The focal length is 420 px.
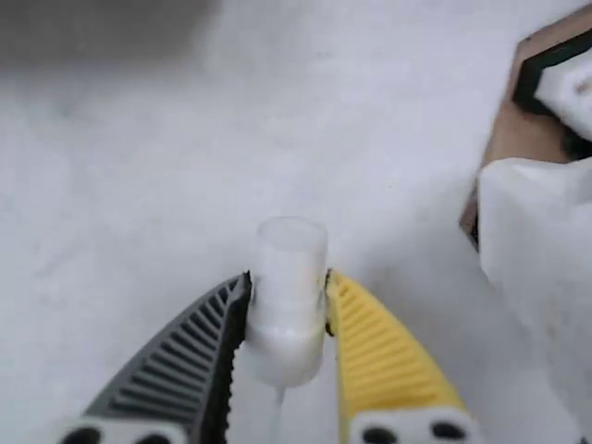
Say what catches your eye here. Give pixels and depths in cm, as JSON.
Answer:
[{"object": "white counter", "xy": [140, 166], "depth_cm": 17.5}]

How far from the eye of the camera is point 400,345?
0.101 metres

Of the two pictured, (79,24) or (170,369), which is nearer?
(170,369)

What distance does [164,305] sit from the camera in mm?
201

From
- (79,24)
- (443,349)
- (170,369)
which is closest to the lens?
(170,369)

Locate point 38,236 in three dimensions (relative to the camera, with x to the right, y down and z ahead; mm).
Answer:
(-113, 6, 184)

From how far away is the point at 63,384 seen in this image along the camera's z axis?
8.33 inches

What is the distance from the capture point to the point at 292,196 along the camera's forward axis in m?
0.181

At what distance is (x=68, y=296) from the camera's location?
195 mm

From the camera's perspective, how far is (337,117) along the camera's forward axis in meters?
0.167

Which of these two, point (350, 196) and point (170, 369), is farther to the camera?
point (350, 196)

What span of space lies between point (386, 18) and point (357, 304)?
4.14 inches

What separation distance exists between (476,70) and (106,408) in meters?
0.161

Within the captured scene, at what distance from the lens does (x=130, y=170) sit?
0.175 meters

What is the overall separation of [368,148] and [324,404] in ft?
0.460

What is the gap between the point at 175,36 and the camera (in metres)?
0.156

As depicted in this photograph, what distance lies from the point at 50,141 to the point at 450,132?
16.2 centimetres

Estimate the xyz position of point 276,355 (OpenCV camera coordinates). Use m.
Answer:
(-0.006, 0.038, 0.121)
